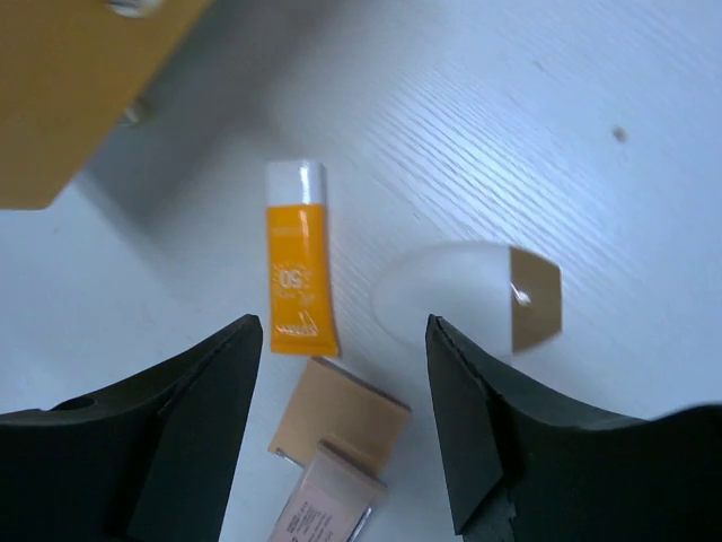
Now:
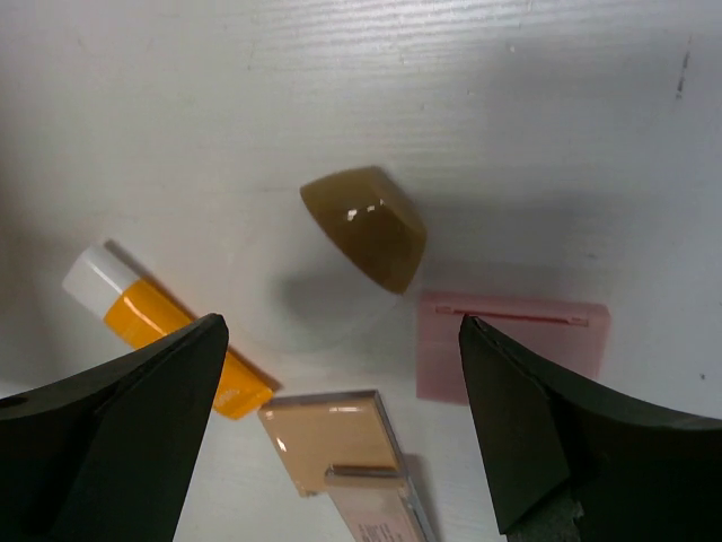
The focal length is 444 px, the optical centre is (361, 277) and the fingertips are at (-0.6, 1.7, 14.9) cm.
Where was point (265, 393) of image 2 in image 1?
[330, 349]
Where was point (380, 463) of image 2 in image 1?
[368, 463]
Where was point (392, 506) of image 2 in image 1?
[354, 502]
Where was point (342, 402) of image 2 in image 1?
[381, 397]
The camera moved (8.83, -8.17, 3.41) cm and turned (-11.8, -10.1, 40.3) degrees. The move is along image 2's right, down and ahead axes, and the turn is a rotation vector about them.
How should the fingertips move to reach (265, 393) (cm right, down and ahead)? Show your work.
Same point in image 1: (330, 349)
Lens distortion: small
Corrected for the turn = (330, 349) rotated by (11.8, 10.1, -40.3) degrees = (425, 241)
Disparity in x = 425 - 265 = 160 px
Pixels from centre = 425 - 361 = 64 px
Depth = (focal length * move right - pixels from centre * move ahead) / disparity = (444 * 8.83 - 64 * 3.41) / 160 = (3920.52 - 218.24) / 160 = 3702.28 / 160 = 23.1 cm
Right of the camera = (x - centre x) * depth / focal length = (265 - 361) * 23.1 / 444 = -5.0 cm
Down from the camera = (y - centre y) * depth / focal length = (393 - 277) * 23.1 / 444 = 6.0 cm
Offset = (right, down, depth) - fingertips = (-5.0, 6.0, 23.1) - (-0.6, 1.7, 14.9) = (-4.4, 4.3, 8.2) cm
Between the fingers? no
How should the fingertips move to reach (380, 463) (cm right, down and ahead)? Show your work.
Same point in image 1: (368, 463)
Lens distortion: small
Corrected for the turn = (368, 463) rotated by (11.8, 10.1, -40.3) degrees = (526, 301)
Disparity in y = 301 - 463 = -162 px
Pixels from centre = 301 - 277 = 24 px
Depth = (focal length * move down - pixels from centre * move ahead) / disparity = (444 * (-8.17) - 24 * 3.41) / (-162) = (-3627.48 - 81.84) / (-162) = -3709.32 / (-162) = 22.9 cm
Right of the camera = (x - centre x) * depth / focal length = (380 - 361) * 22.9 / 444 = 1.0 cm
Down from the camera = (y - centre y) * depth / focal length = (463 - 277) * 22.9 / 444 = 9.6 cm
Offset = (right, down, depth) - fingertips = (1.0, 9.6, 22.9) - (-0.6, 1.7, 14.9) = (1.6, 7.9, 8.0) cm
Between the fingers? no
